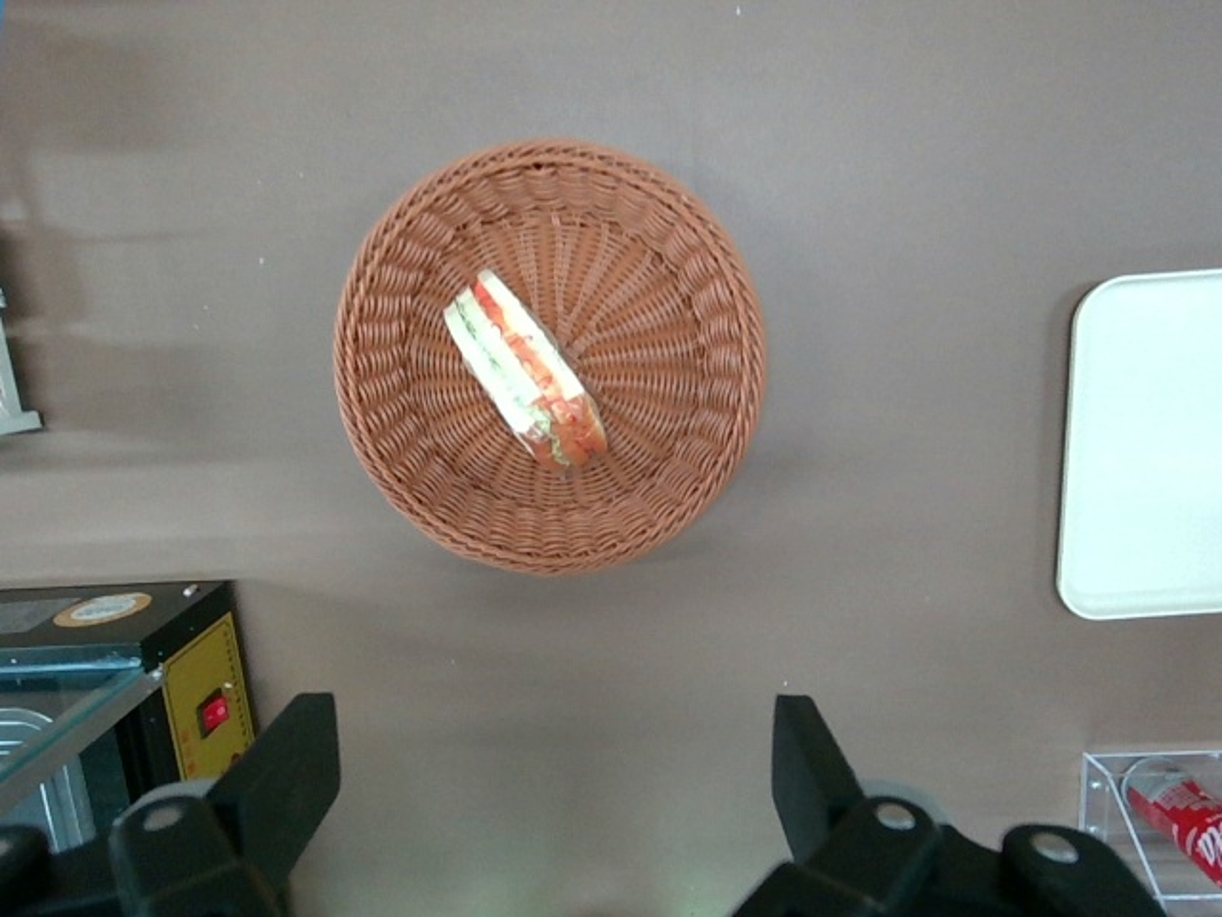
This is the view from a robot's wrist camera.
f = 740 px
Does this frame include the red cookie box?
nope
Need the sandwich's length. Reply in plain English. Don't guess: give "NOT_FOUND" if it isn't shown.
A ruler laid along the sandwich would read about 14.7 cm.
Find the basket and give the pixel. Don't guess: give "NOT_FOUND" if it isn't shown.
(x=650, y=323)
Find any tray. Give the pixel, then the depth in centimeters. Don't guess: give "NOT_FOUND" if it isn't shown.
(x=1146, y=440), 56.2 cm
